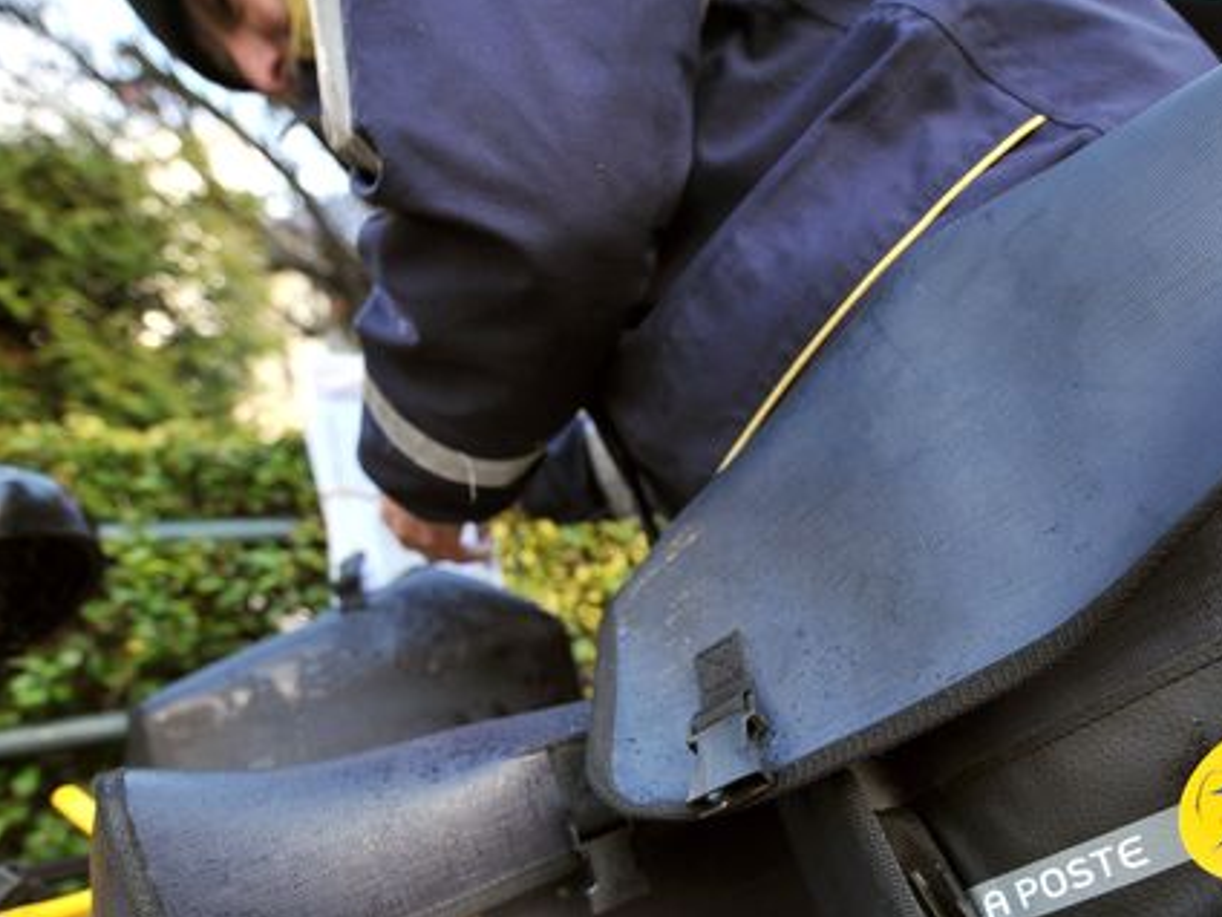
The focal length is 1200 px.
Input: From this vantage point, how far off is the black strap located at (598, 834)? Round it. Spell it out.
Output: fifty-eight centimetres
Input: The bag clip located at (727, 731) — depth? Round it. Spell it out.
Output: fifty-one centimetres
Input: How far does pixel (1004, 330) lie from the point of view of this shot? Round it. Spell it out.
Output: fifty centimetres
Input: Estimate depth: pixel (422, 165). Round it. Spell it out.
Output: fifty-six centimetres
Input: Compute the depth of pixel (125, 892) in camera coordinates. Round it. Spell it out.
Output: fifty-four centimetres
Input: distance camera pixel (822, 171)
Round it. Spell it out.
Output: fifty-nine centimetres
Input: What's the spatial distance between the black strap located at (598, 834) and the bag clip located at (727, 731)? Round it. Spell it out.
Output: twelve centimetres
